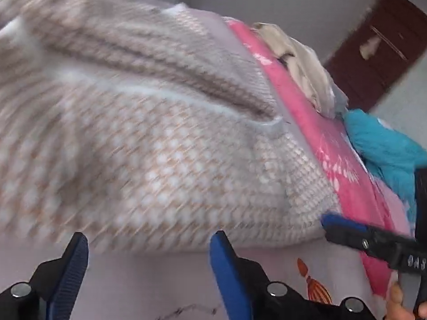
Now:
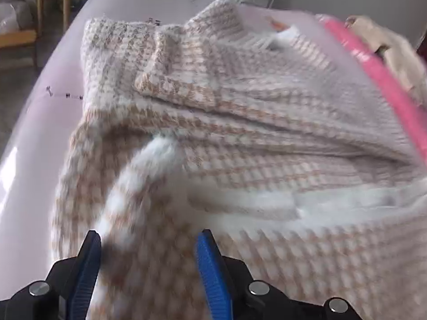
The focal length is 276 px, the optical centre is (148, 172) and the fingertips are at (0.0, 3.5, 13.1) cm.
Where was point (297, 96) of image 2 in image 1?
[157, 36]
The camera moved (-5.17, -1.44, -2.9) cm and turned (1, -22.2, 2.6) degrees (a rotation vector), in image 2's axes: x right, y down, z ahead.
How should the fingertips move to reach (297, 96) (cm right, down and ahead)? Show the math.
Same point in image 1: (157, 36)
Lens distortion: too large to triangulate
Estimated depth ≈ 24.4 cm
Right of the camera ≈ 15.2 cm
Down from the camera ≈ -7.8 cm
Offset = (right, down, depth) − fingertips = (15.2, -7.8, 24.4) − (0.0, 3.5, 13.1) = (15.2, -11.3, 11.3) cm
Is that point where the fingertips would close? no
